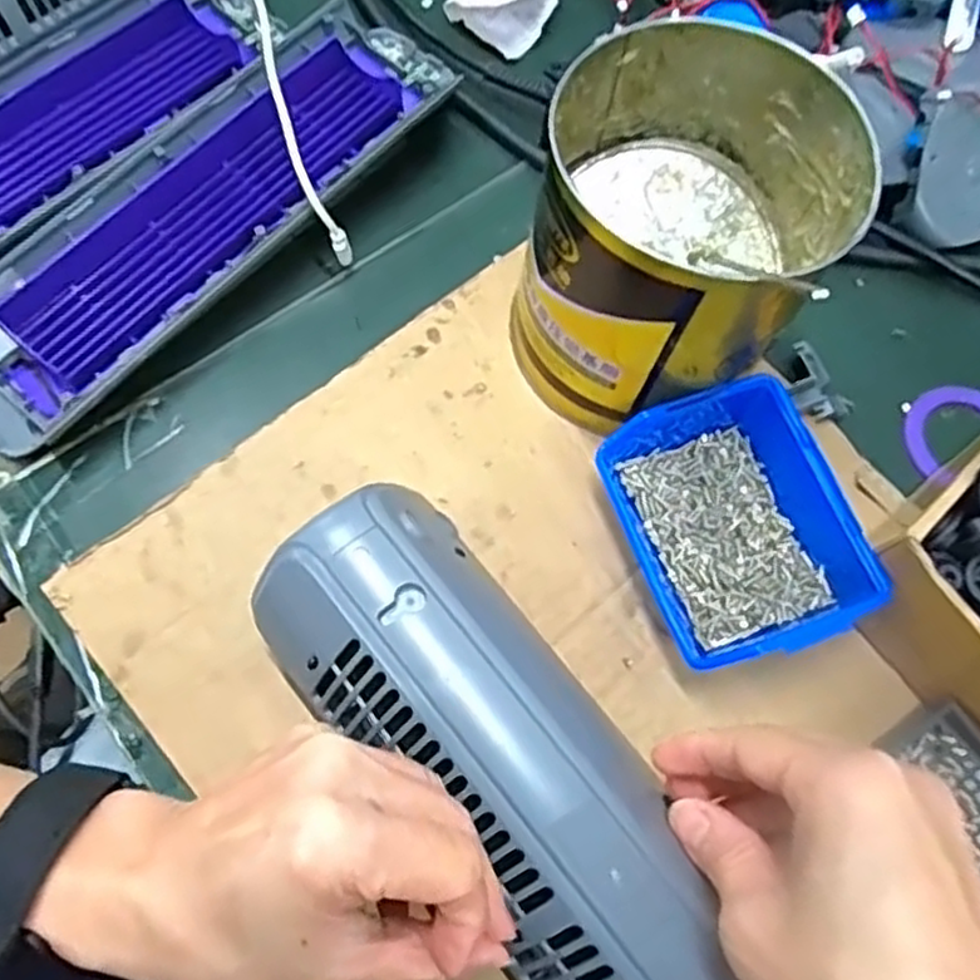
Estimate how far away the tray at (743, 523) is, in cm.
36.4
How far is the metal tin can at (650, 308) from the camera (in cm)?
36.1
